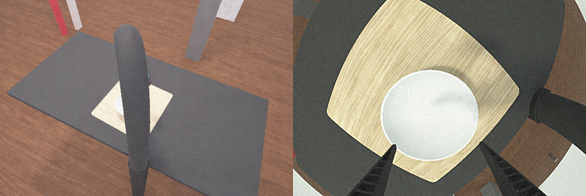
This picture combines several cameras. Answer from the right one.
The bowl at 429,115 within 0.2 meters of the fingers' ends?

yes

